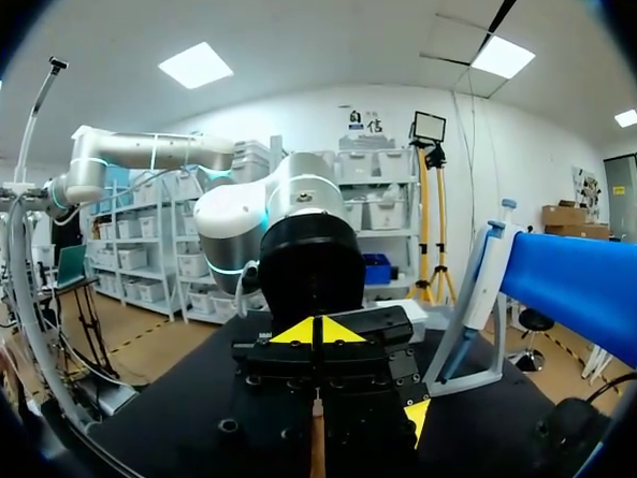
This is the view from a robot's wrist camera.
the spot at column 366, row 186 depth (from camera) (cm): 209.8
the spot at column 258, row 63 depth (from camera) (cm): 169.2
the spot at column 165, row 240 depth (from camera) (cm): 234.3
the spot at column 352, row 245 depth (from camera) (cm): 12.7
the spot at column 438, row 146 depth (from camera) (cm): 158.5
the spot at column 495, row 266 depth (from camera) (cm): 17.9
